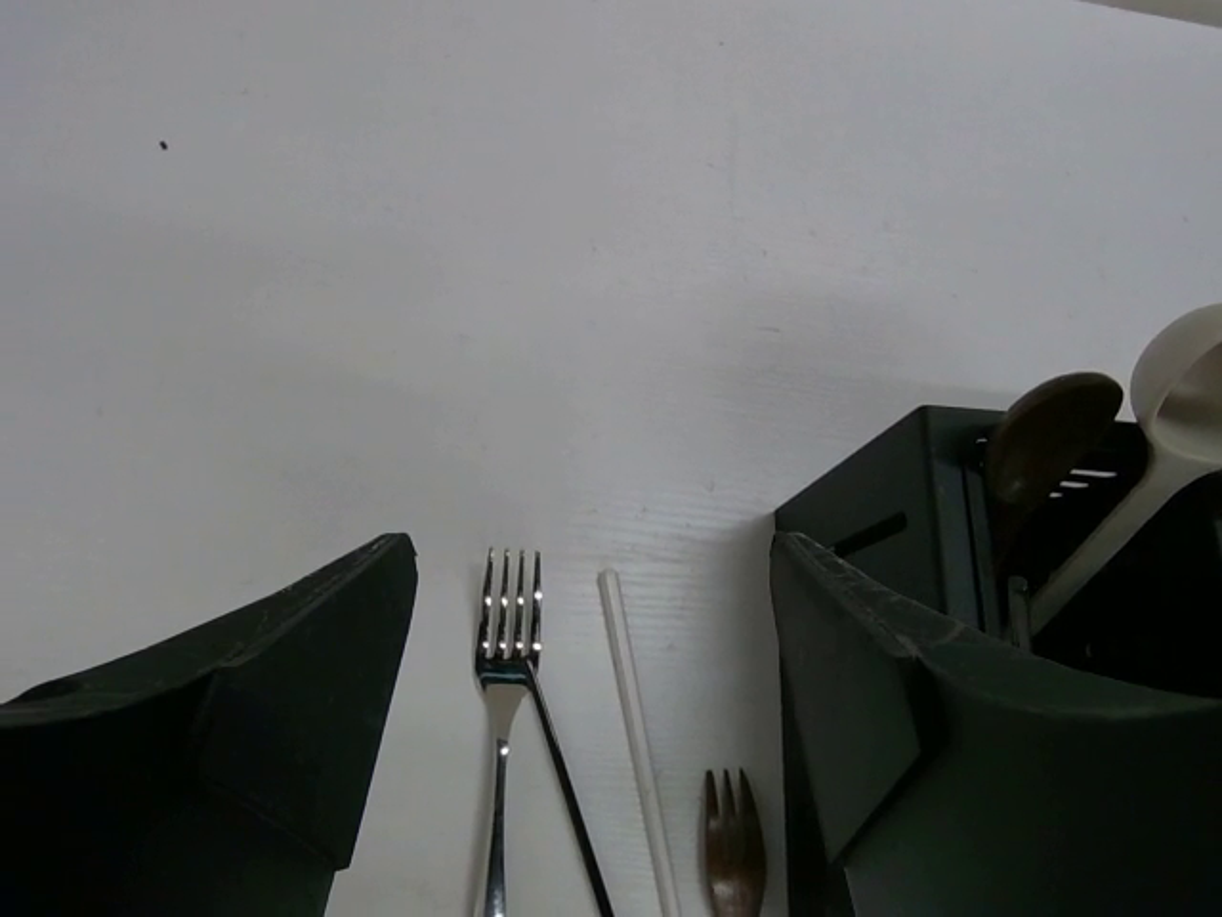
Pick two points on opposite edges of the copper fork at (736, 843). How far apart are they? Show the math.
Real span ≈ 2.3 cm
Edge pixels: (706, 845), (763, 842)
Apparent span = √((763 − 706)² + (845 − 842)²) = 57 px
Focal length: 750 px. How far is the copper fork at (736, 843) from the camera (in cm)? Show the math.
Depth = focal length × real span ÷ apparent span = 750 × 2.3 ÷ 57 = 30.3 cm
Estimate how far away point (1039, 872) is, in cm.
6.1
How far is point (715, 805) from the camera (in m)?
0.298
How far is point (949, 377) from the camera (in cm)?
37.8
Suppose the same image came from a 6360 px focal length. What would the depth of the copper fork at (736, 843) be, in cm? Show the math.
Depth = focal length × real span ÷ apparent span = 6360 × 2.3 ÷ 57 = 256.6 cm
